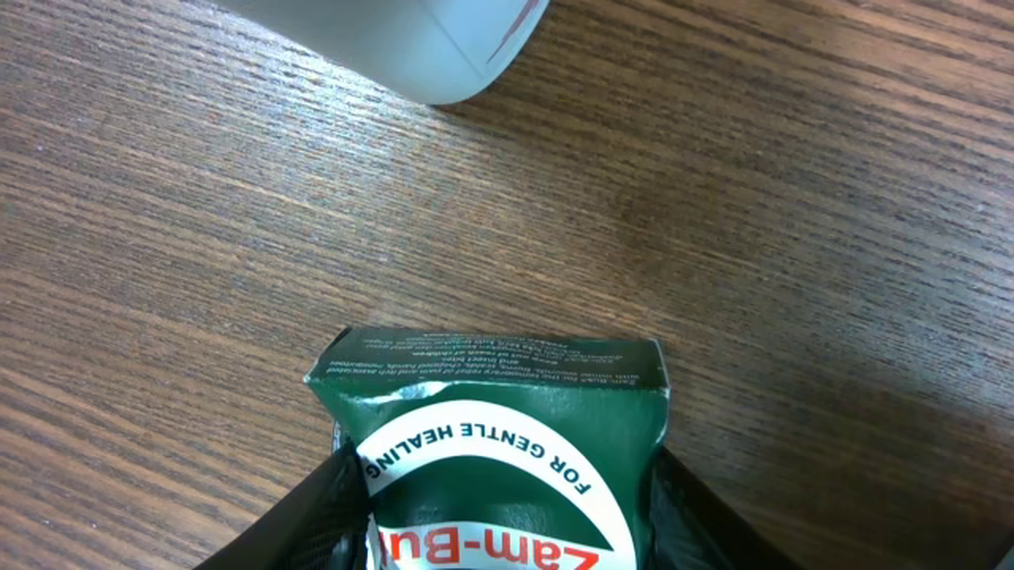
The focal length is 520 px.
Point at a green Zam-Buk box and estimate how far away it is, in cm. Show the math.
Pixel: (504, 426)
Endpoints: (356, 448), (654, 451)
Size in the image = sqrt((654 - 356)**2 + (451 - 448)**2) = 298 px
True size ~ 5.0 cm
Depth = focal length * true size / size in the image = 520 * 5.0 / 298 = 8.7 cm
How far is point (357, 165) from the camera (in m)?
0.107
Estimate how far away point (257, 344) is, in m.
0.117
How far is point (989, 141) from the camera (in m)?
0.095
